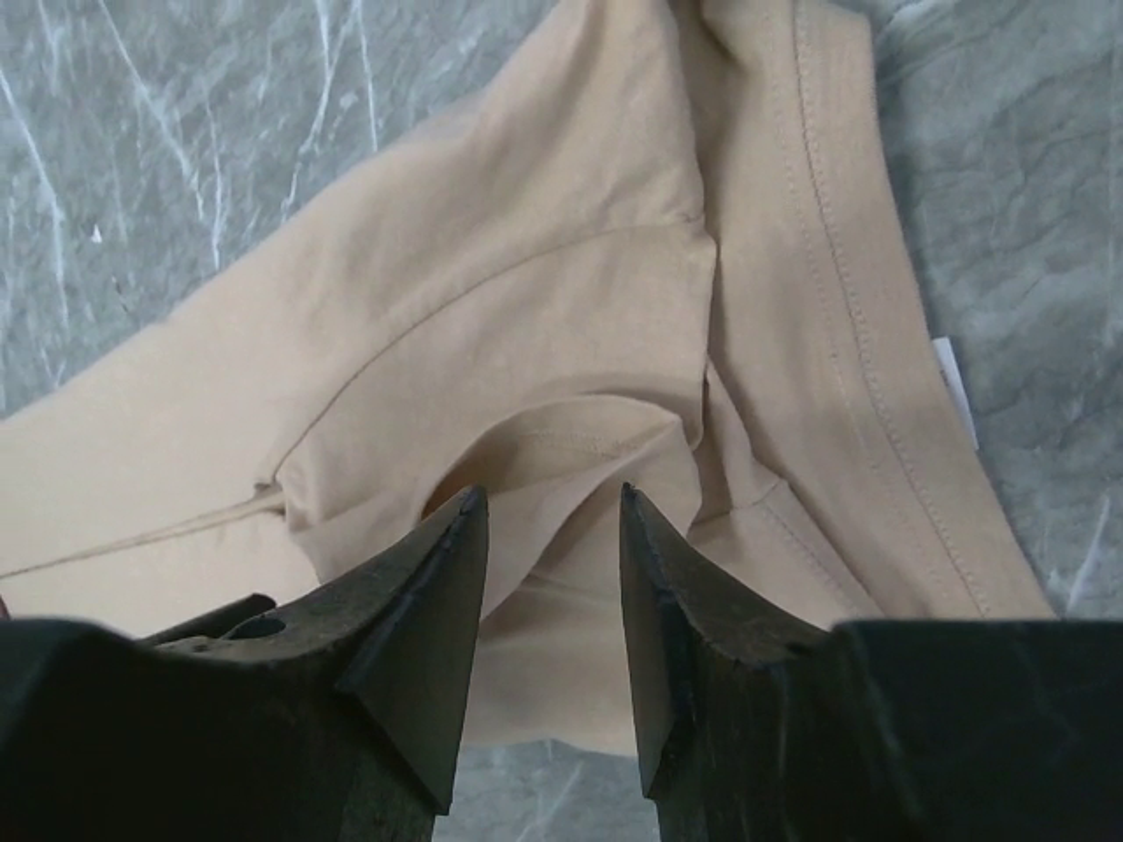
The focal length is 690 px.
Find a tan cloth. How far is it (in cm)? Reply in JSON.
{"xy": [622, 271], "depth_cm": 21.4}
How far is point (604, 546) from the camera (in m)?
0.227
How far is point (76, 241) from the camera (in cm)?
37.7
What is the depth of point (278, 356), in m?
0.297
